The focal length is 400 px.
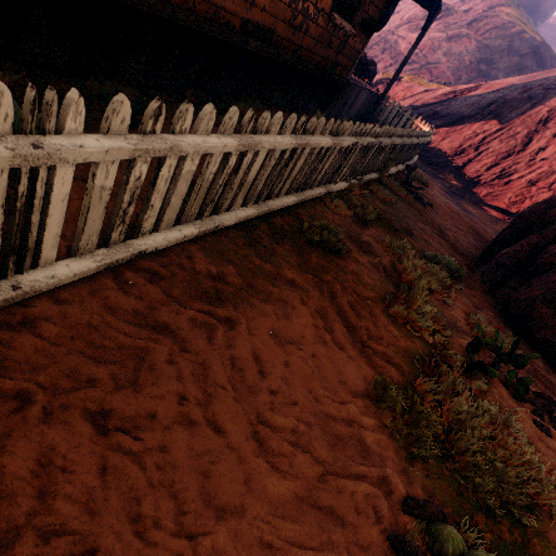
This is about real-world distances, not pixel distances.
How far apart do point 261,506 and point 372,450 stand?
95 cm

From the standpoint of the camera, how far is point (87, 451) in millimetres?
1569

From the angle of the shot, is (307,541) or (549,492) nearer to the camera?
(307,541)

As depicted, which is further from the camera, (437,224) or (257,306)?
(437,224)

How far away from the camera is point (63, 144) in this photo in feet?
5.39

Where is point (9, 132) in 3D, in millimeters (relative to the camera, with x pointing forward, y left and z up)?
(1493, 987, 526)

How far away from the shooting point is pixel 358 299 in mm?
3886

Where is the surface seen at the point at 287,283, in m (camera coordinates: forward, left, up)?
(3.48, -0.08, -0.07)

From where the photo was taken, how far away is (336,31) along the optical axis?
29.2 ft

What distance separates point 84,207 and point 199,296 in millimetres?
978

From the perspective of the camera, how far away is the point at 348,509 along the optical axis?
1.96 metres

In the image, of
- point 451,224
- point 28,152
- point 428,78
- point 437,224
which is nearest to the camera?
point 28,152

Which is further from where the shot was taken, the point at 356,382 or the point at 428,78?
the point at 428,78

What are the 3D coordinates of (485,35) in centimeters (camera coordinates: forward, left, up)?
(3982, -1838, 2125)

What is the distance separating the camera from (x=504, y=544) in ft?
7.58

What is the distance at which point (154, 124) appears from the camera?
2161mm

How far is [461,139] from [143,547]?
17.5m

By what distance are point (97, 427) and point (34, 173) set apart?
113cm

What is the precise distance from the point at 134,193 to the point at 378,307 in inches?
100

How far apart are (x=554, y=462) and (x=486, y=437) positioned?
0.81 m

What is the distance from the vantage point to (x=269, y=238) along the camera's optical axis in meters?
3.94

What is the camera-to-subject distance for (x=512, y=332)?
5.59 m

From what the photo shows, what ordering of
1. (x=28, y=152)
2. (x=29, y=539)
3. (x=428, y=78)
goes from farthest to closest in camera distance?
(x=428, y=78) > (x=28, y=152) > (x=29, y=539)
